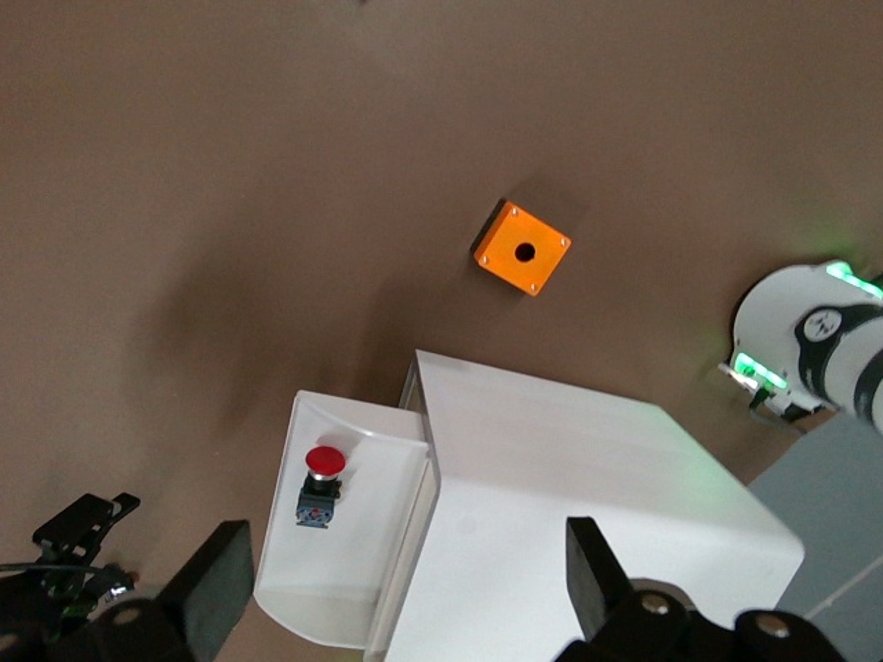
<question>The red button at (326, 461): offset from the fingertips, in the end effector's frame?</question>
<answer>10.0 cm left, 10.4 cm down and 34.3 cm forward</answer>
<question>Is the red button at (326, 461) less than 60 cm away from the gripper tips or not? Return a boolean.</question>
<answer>True</answer>
